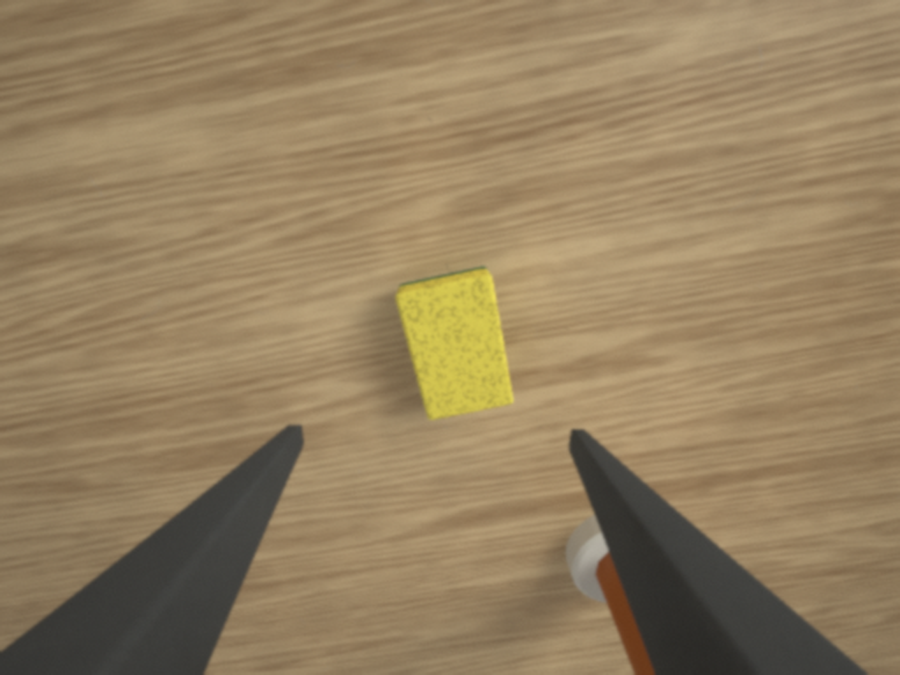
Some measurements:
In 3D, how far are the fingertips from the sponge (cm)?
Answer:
The fingertips are 10.1 centimetres from the sponge.
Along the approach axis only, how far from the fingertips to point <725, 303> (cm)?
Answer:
Looks like 13.1 centimetres.
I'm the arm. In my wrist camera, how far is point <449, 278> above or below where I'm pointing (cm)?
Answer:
Move 3.2 centimetres up.
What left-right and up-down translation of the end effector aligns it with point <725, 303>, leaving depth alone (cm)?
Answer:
Go 18.8 centimetres to the right and 1.0 centimetres up.
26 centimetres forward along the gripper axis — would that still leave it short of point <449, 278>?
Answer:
nope
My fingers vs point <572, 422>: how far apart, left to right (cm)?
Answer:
Probably 9.6 centimetres to the right.
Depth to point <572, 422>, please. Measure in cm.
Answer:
Roughly 29.6 centimetres.
